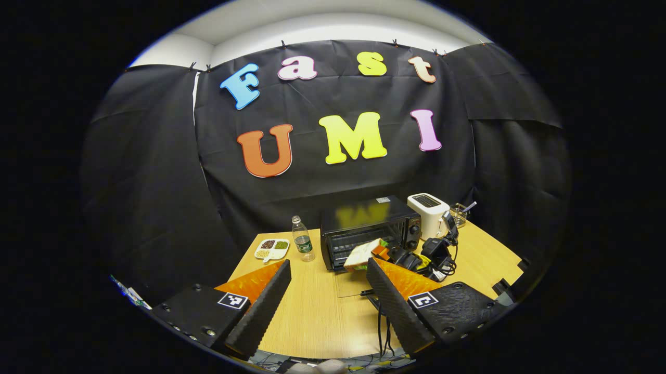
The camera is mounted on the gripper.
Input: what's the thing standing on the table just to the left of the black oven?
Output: it's a clear plastic bottle with a label.
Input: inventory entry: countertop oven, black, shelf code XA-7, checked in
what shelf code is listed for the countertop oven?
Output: the shelf code listed is XA-7.
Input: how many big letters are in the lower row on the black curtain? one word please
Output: three
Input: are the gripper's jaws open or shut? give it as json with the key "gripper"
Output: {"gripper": "open"}
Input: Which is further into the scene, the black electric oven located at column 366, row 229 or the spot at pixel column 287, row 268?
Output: black electric oven located at column 366, row 229
